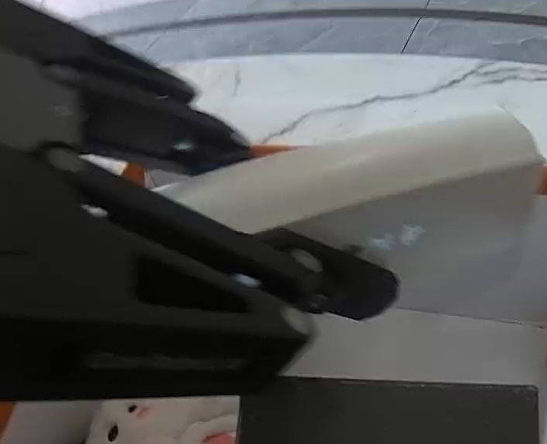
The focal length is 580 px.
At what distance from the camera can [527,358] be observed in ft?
0.857

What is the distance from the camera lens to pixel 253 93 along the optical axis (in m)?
0.518

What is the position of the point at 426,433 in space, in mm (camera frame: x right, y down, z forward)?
(30, 42, 107)

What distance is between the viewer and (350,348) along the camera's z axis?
0.289 metres

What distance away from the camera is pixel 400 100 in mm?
460

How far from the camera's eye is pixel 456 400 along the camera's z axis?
10.9 cm

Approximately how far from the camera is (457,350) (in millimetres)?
274

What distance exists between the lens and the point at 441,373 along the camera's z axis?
0.269 m

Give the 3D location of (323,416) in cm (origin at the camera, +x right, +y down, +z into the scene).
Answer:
(1.0, 4.0, 11.3)

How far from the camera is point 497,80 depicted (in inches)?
17.96

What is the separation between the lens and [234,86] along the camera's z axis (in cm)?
53.5

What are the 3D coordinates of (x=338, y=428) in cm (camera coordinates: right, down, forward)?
(1.3, 4.1, 11.1)
